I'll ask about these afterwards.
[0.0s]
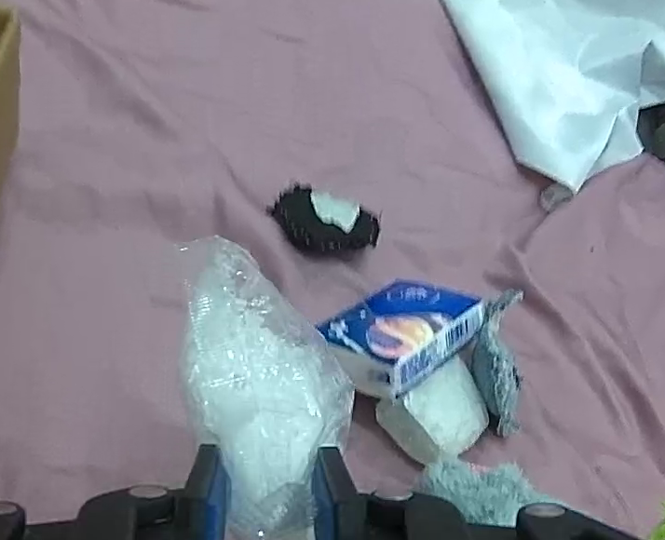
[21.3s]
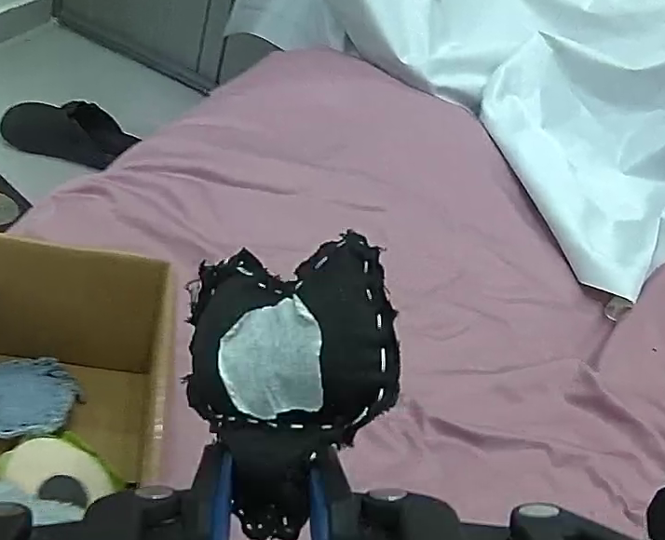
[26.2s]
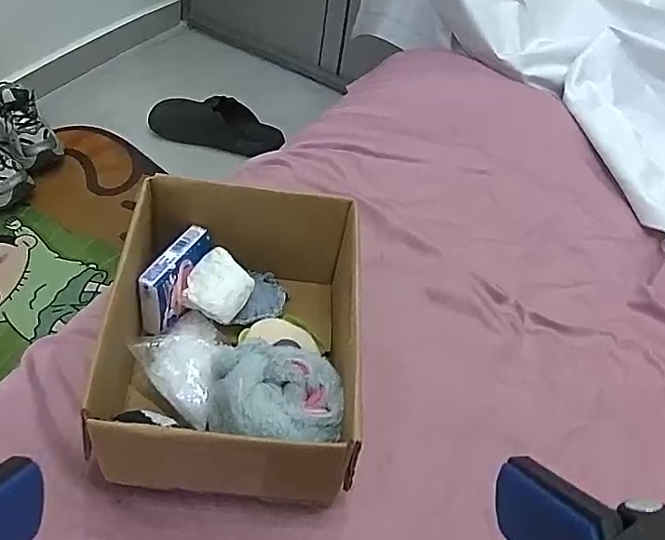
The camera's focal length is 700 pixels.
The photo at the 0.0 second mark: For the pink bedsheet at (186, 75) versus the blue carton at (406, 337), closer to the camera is the blue carton.
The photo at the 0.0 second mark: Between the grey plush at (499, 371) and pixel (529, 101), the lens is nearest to the grey plush at (499, 371).
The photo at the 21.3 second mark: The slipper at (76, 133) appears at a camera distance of 113.5 centimeters.
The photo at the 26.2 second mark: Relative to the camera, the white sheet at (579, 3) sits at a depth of 86.9 centimeters.
